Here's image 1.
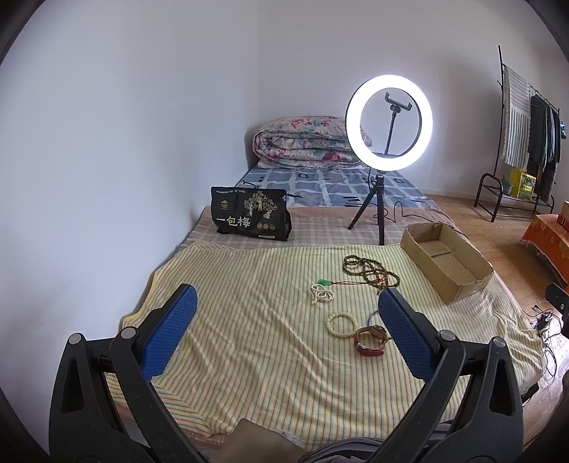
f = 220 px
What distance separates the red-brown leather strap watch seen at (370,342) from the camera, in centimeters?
33.2 cm

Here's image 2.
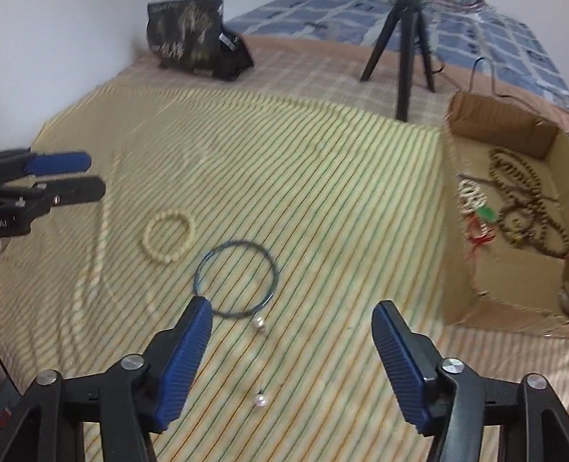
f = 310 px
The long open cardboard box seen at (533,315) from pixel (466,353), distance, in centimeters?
6.5 cm

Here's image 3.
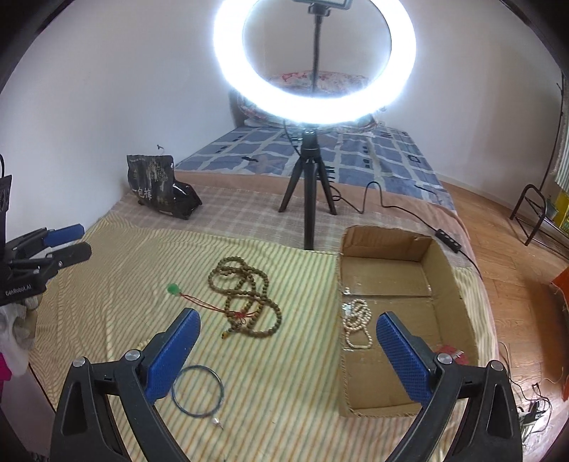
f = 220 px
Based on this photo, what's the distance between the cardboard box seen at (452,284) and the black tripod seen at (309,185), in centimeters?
27.1 cm

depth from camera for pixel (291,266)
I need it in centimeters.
35.2 cm

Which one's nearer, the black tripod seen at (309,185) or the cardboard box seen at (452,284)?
The cardboard box

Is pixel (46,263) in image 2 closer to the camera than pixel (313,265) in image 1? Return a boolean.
True

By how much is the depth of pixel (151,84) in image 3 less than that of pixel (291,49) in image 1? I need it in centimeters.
84.2 cm

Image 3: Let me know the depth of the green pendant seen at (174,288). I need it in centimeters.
32.1 cm

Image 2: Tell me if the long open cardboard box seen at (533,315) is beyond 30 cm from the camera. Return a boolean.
False

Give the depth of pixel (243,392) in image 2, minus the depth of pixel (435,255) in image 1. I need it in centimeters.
-31.5 cm

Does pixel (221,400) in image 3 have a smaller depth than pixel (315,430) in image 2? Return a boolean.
False

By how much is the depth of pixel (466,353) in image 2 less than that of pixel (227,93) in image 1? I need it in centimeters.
69.0 cm

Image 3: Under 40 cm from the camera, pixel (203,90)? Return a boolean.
False

